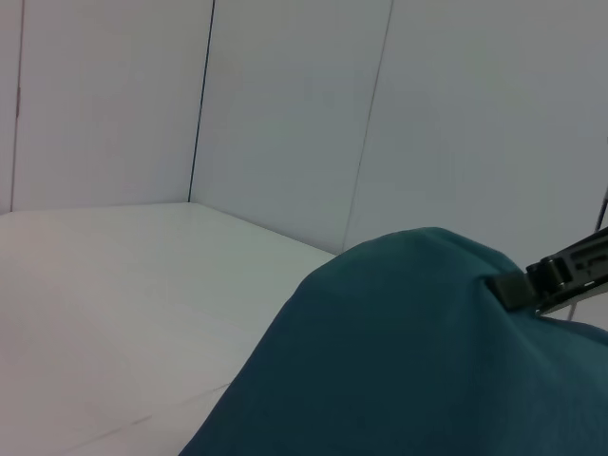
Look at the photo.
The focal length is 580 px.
Report the depth value at the spot at pixel [252, 184]. (Unit: inches) Number only. 45.4
Say which is more distant from the camera: the spot at pixel [574, 209] or the spot at pixel [47, 368]. spot at pixel [574, 209]
The spot at pixel [169, 135] is how far from the camera? (Unit: inches) Number only. 45.6
Along the viewing direction, how far away is the spot at pixel [501, 165]? (Unit: inches) Number only. 34.1
From this vantage point, how far off is the spot at pixel [593, 170]? (Unit: inches) Number only. 31.3
Estimate how far from the lens the spot at pixel [485, 115] is. (Unit: inches) Number only. 34.4
If I drew a straight line from the spot at pixel [169, 135] to the spot at pixel [47, 368], how long would it be? (Unit: inches) Number only. 28.4
how far is the spot at pixel [593, 170] from the spot at pixel [574, 209] in real life
(Unit: inches) Number only. 2.3
